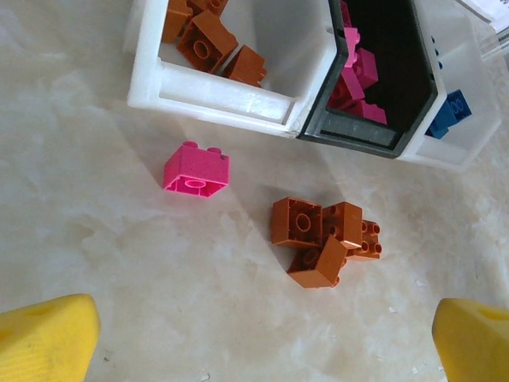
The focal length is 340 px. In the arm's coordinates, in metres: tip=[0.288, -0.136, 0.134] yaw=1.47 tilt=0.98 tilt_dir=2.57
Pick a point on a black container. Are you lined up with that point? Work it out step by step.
Black container: at (381, 8)
Going straight down, the gripper lands at: (142, 317)
Gap right in the picture ≈ 0.173 m
Gap up in the picture ≈ 0.288 m
Picture right, in the arm's axes = (cos(yaw), sin(yaw)) = (cos(1.47), sin(1.47)) = (0.101, 0.995)
Picture up, in the arm's axes = (-sin(yaw), cos(yaw)) = (-0.995, 0.101)
Move = gap right × picture right + gap up × picture up = 0.173 × (0.101, 0.995) + 0.288 × (-0.995, 0.101) = (-0.269, 0.201) m
Goal = tip + move = (0.288, -0.136) + (-0.269, 0.201) = (0.019, 0.065) m
Length of the move = √((-0.269)² + 0.201²) = 0.336 m
Lined up (within 0.02 m)? 0.336 ≥ 0.02, so no
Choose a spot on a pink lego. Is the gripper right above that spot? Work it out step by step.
Pink lego: at (197, 171)
Going straight down, the gripper lands at: (142, 317)
Gap right in the picture ≈ 0.011 m
Gap up in the picture ≈ 0.080 m
Picture right, in the arm's axes = (cos(yaw), sin(yaw)) = (cos(1.47), sin(1.47)) = (0.101, 0.995)
Picture up, in the arm's axes = (-sin(yaw), cos(yaw)) = (-0.995, 0.101)
Move = gap right × picture right + gap up × picture up = 0.011 × (0.101, 0.995) + 0.080 × (-0.995, 0.101) = (-0.078, 0.019) m
Goal = tip + move = (0.288, -0.136) + (-0.078, 0.019) = (0.210, -0.117) m
Length of the move = √((-0.078)² + 0.019²) = 0.080 m
Lined up (within 0.02 m)? 0.080 ≥ 0.02, so no
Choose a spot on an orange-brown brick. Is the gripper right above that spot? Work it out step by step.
Orange-brown brick: at (315, 269)
Going straight down, the gripper lands at: (142, 317)
Gap right in the picture ≈ 0.100 m
Gap up in the picture ≈ 0.032 m
Picture right, in the arm's axes = (cos(yaw), sin(yaw)) = (cos(1.47), sin(1.47)) = (0.101, 0.995)
Picture up, in the arm's axes = (-sin(yaw), cos(yaw)) = (-0.995, 0.101)
Move = gap right × picture right + gap up × picture up = 0.100 × (0.101, 0.995) + 0.032 × (-0.995, 0.101) = (-0.022, 0.103) m
Goal = tip + move = (0.288, -0.136) + (-0.022, 0.103) = (0.266, -0.033) m
Length of the move = √((-0.022)² + 0.103²) = 0.105 m
Lined up (within 0.02 m)? 0.105 ≥ 0.02, so no
